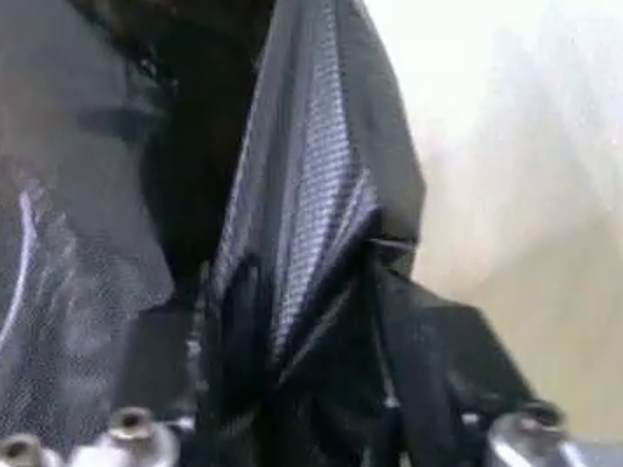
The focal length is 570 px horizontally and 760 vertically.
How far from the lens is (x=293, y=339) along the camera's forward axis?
0.111 m

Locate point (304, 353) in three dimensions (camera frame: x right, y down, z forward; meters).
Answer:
(-0.002, 0.018, 0.112)

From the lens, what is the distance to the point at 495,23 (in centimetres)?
27.9

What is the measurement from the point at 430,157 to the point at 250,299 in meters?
0.227

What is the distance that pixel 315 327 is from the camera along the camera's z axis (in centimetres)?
11.2

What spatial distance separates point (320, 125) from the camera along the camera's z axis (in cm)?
11.4

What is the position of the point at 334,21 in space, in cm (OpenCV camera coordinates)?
(0.4, -3.1, 11.5)

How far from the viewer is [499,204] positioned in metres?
0.324

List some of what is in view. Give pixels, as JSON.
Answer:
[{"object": "garbage bag", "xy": [116, 227]}]

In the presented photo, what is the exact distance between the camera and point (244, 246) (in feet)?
0.380

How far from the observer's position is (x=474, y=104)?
0.303 meters

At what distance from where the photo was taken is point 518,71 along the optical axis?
0.286m

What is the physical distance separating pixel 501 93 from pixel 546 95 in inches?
0.80
